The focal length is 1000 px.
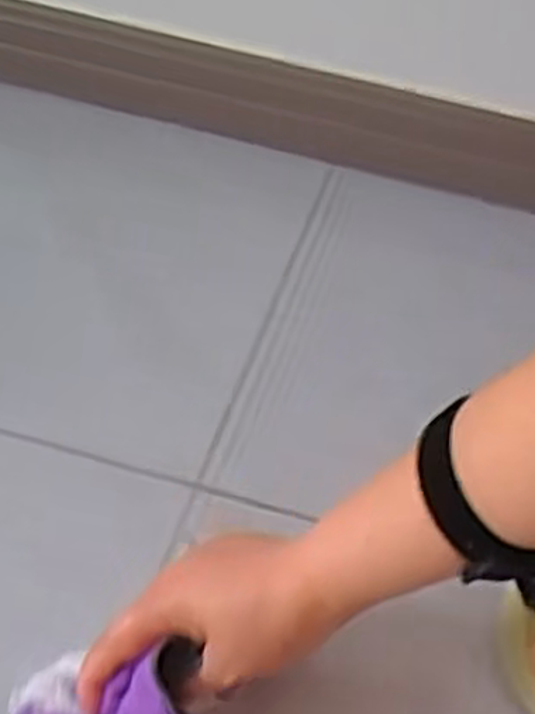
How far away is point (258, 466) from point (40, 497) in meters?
0.135

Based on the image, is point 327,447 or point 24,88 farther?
point 24,88

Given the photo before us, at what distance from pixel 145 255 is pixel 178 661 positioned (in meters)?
0.362

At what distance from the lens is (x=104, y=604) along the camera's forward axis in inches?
22.26

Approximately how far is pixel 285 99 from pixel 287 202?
7.7 cm

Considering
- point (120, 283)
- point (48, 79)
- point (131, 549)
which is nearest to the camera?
point (131, 549)

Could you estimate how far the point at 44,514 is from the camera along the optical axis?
607 millimetres

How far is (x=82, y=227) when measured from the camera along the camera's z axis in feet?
2.493

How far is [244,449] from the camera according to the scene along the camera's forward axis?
647mm

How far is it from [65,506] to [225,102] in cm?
36.0

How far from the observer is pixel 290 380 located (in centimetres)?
69.3

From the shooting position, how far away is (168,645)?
1.529ft

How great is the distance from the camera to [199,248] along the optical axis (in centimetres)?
76.1

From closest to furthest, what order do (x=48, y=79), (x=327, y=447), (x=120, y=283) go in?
1. (x=327, y=447)
2. (x=120, y=283)
3. (x=48, y=79)

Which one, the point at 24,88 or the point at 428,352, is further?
the point at 24,88

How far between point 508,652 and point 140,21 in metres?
0.539

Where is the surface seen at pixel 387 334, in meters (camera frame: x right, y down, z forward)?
(0.087, -0.016, 0.721)

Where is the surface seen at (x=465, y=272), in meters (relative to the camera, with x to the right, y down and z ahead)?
(0.151, -0.064, 0.760)

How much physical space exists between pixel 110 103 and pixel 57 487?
369mm

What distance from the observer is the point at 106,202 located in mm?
776

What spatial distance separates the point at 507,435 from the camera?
34.5 centimetres

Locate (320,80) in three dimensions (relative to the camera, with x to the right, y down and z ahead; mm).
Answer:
(40, -206, 760)

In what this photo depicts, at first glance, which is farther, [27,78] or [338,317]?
[27,78]
